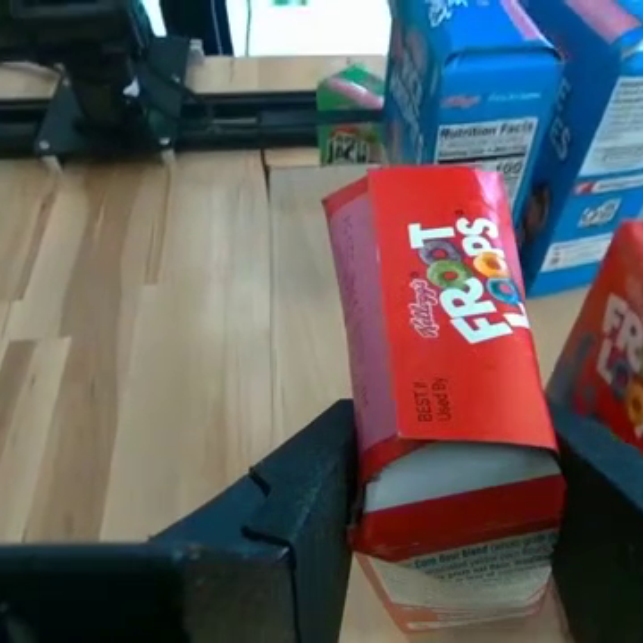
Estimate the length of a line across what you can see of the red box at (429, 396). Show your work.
Physical size ~ 2.9 cm
Edge pixels: (353, 403), (542, 387)
Size in pixels = sqrt((542 - 353)**2 + (403 - 387)**2) = 190 px
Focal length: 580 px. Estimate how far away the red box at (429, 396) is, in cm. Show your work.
Distance from the camera = focal length * physical size / size in pixels = 580 * 2.9 / 190 = 8.9 cm
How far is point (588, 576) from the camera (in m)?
0.077
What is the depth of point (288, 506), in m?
0.066
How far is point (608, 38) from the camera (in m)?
0.188
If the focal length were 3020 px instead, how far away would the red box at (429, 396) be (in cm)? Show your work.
Distance from the camera = focal length * physical size / size in pixels = 3020 * 2.9 / 190 = 46.1 cm
